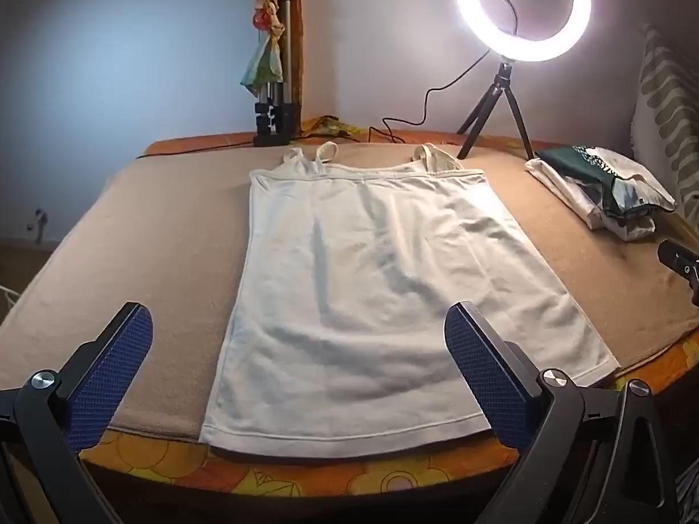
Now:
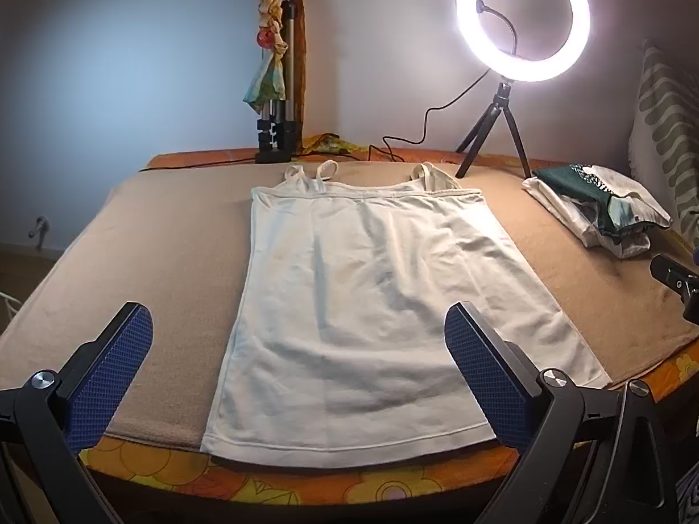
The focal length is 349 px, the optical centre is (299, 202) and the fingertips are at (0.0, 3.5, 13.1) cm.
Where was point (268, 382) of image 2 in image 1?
[268, 369]
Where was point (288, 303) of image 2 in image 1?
[288, 287]
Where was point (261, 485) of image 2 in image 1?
[262, 476]
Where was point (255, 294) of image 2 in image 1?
[253, 279]
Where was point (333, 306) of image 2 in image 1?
[334, 290]
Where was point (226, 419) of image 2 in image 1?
[225, 408]
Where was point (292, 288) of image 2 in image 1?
[292, 273]
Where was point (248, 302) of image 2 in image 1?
[246, 287]
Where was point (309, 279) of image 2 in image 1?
[309, 262]
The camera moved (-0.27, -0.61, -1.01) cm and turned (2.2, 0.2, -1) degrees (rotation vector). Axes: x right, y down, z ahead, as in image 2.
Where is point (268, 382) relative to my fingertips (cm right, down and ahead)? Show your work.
Match in image 1: (268, 369)
Lens distortion: too large to triangulate
Depth ~ 27.3 cm
Right of the camera ~ -2.6 cm
Down from the camera ~ 15.6 cm
From the fingertips = (right, down, depth) - fingertips = (-2.6, 15.6, 27.3) - (0.0, 3.5, 13.1) = (-2.6, 12.1, 14.2) cm
Between the fingers? no
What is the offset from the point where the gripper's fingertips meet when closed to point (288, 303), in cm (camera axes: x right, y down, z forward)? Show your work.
Match in image 1: (288, 287)
Lens distortion: small
Corrected for the turn = (288, 287) rotated by (-2.2, -0.2, 1) degrees = (285, 301)
Disparity in x = 285 - 288 = -3 px, too small to triangulate
Depth ~ 35.3 cm
Right of the camera ~ -1.1 cm
Down from the camera ~ 10.5 cm
From the fingertips = (right, down, depth) - fingertips = (-1.1, 10.5, 35.3) - (0.0, 3.5, 13.1) = (-1.1, 7.0, 22.2) cm
Between the fingers? no
